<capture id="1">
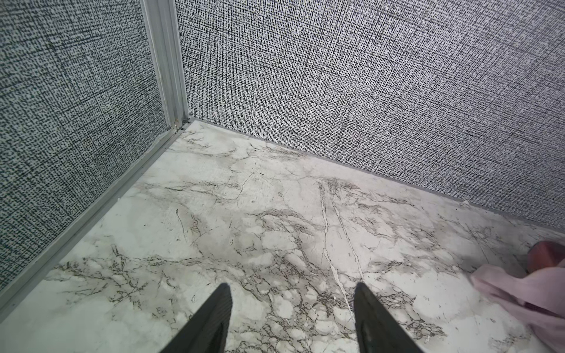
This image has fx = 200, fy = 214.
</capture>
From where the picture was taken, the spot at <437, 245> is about 417 mm away.
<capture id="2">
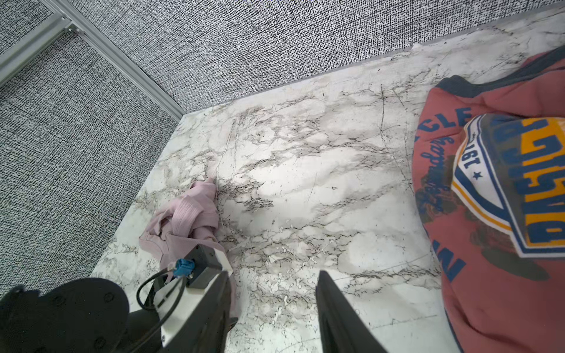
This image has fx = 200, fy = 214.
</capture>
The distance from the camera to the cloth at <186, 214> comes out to 356 mm.
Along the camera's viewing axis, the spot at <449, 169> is 210 mm out.
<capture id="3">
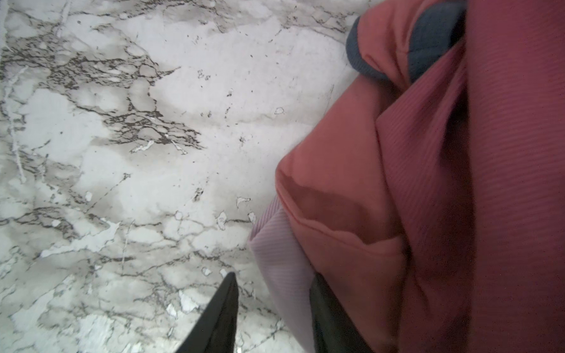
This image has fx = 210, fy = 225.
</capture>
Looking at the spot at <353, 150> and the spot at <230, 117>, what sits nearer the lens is the spot at <353, 150>.
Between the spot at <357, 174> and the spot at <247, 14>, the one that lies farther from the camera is the spot at <247, 14>.
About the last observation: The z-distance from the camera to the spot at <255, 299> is 125 mm.
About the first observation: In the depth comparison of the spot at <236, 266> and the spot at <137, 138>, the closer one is the spot at <236, 266>.
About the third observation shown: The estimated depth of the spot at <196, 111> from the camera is 139 mm.
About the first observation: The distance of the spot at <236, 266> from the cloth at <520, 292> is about 498 mm.
